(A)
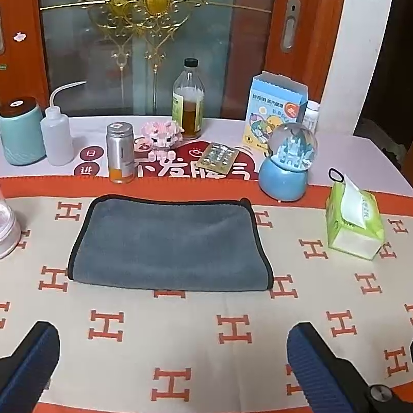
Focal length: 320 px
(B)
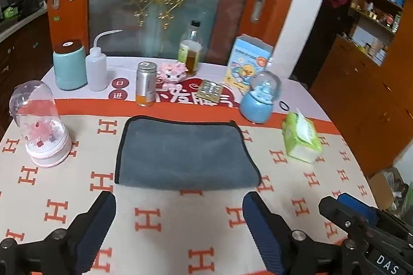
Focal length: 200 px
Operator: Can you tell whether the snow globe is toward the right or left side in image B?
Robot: left
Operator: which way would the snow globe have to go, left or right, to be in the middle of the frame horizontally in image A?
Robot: left
